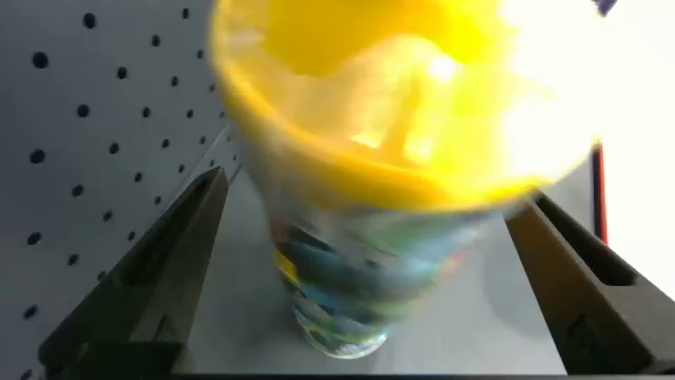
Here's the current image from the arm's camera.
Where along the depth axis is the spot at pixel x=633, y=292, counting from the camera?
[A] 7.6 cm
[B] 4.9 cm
A
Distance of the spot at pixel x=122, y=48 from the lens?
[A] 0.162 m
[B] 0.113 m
A
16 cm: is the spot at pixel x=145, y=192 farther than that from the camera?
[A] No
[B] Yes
B
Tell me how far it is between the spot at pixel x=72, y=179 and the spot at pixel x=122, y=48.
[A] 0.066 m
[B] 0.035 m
A
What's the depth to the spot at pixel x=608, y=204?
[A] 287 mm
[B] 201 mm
A
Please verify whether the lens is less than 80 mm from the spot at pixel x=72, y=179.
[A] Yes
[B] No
B
